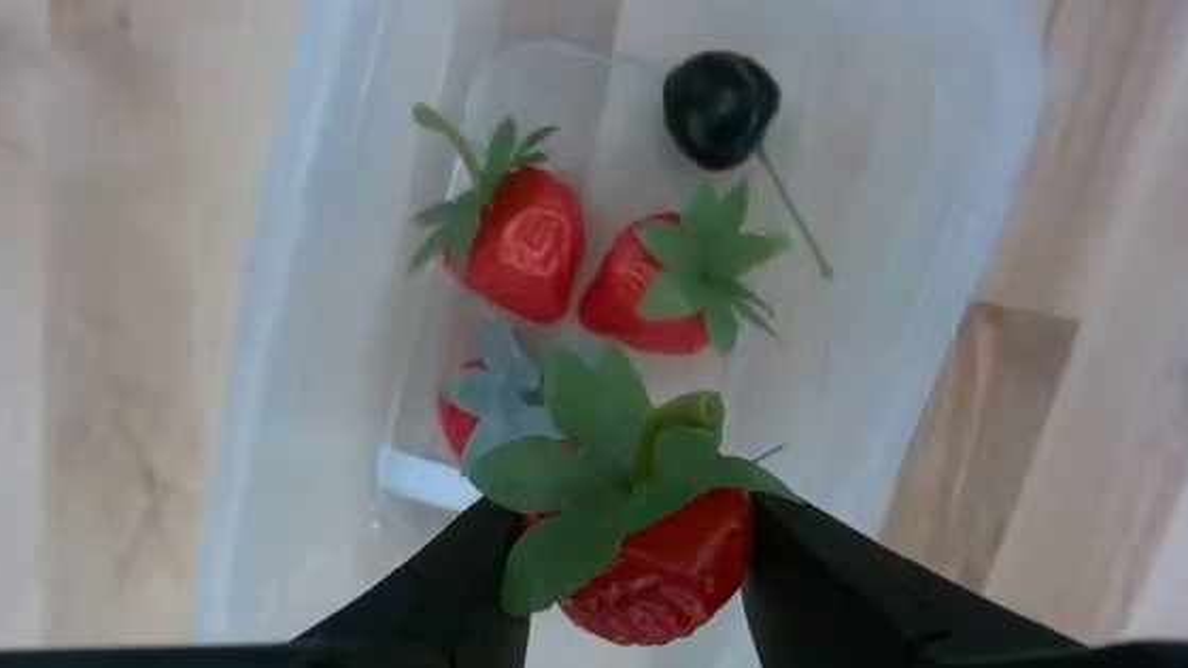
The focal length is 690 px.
Query: How wide does the hand have to open to take the red strawberry at (x=672, y=577)? (in millimetres) Digits only.
Result: 14
Query: What's the end-to-end length of the red strawberry at (x=672, y=577)? (in millimetres) Digits only.
Result: 26
Query: Camera distance of the red strawberry at (x=672, y=577)? (in millimetres) Digits only.
Result: 86
